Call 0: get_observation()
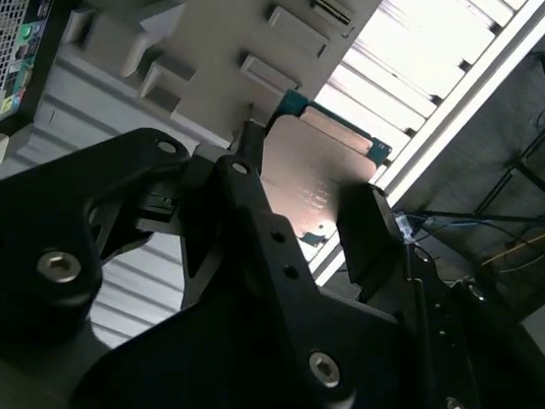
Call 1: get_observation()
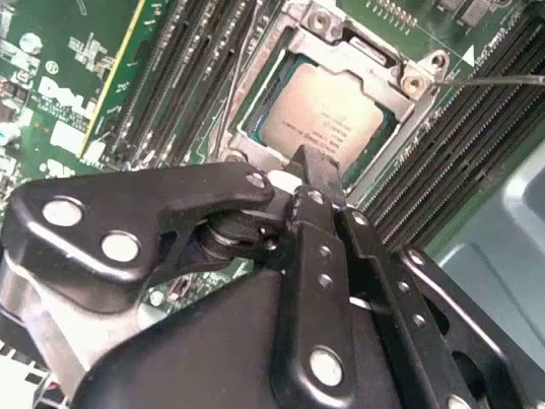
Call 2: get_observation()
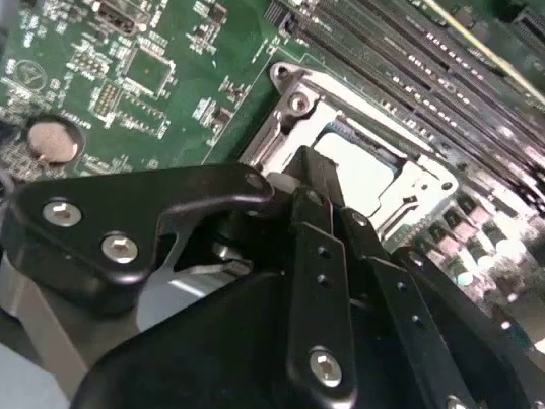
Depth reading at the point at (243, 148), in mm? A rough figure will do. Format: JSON {"result_mm": 182}
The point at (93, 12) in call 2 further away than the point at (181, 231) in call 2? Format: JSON {"result": true}
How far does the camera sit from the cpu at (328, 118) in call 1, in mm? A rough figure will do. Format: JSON {"result_mm": 171}
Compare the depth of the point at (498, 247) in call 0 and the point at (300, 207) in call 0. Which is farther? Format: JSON {"result": "point at (498, 247) in call 0"}
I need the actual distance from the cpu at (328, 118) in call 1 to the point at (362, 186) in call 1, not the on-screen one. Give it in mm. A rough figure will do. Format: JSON {"result_mm": 40}
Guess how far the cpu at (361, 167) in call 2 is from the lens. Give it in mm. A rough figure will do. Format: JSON {"result_mm": 177}
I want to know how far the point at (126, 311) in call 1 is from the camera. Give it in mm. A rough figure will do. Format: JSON {"result_mm": 71}
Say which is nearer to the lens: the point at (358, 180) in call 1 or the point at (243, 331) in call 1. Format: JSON {"result": "point at (243, 331) in call 1"}
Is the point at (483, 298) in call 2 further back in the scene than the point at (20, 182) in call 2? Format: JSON {"result": true}
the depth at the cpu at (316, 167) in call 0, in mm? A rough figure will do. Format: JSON {"result_mm": 144}
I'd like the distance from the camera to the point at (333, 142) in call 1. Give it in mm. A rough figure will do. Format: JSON {"result_mm": 176}
